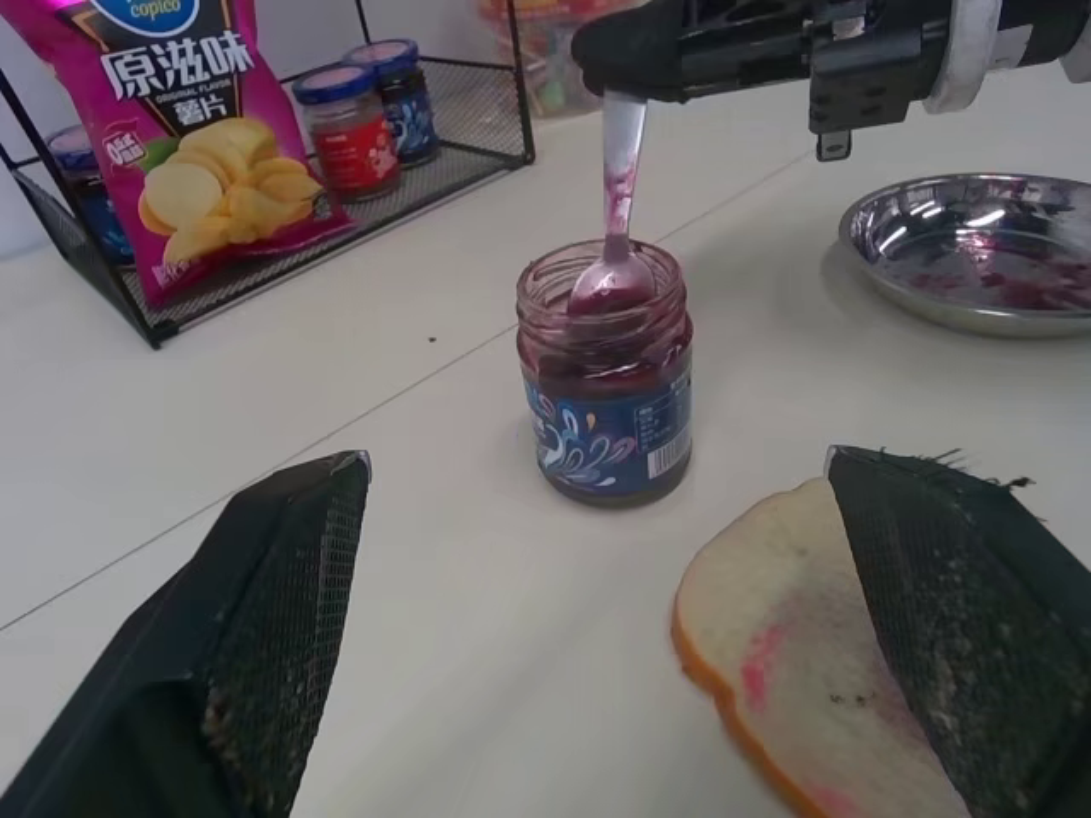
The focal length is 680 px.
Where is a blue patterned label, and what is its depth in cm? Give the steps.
Pixel: (597, 437)
Edge pixels: (537, 442), (688, 428)
Size in the image = sqrt((688 - 537)**2 + (442 - 428)**2) = 152 px
Actual size ~ 5.3 cm
Distance from the camera = focal length * actual size / size in the image = 680 * 5.3 / 152 = 23.7 cm
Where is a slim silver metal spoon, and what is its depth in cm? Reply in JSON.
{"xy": [614, 196], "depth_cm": 22.0}
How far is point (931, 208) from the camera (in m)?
0.354
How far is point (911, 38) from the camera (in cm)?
19.0
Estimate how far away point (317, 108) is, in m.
0.471
